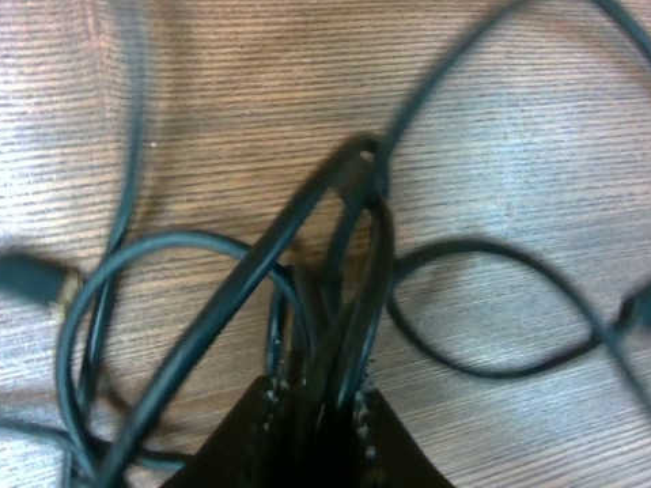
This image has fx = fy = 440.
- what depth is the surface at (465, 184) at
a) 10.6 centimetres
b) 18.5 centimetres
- b) 18.5 centimetres
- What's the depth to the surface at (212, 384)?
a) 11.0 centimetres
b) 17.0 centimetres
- b) 17.0 centimetres
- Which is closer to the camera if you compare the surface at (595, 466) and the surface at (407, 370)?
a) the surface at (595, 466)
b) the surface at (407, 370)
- b) the surface at (407, 370)
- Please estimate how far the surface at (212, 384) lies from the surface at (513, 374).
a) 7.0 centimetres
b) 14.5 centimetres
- b) 14.5 centimetres
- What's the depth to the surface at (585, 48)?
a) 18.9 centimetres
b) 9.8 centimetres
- a) 18.9 centimetres
